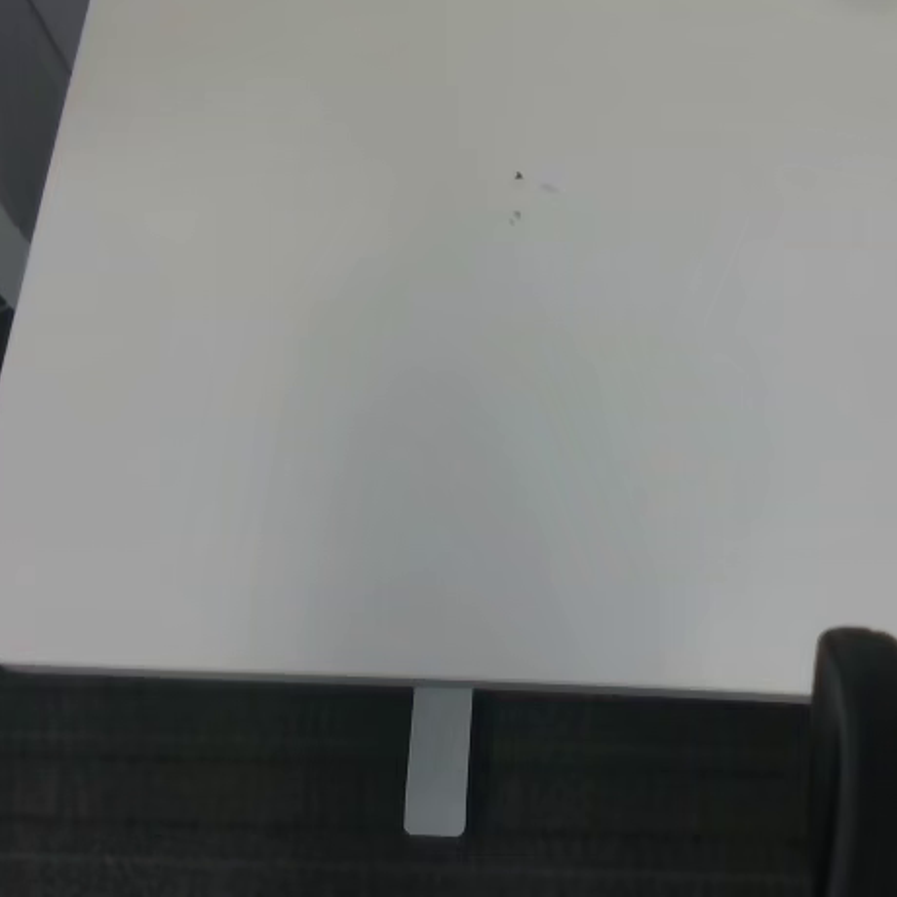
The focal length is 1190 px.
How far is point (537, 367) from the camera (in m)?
0.523
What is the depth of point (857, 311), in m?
0.531
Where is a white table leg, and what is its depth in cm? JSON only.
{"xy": [437, 784], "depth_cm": 127.9}
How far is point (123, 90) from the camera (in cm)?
58.3
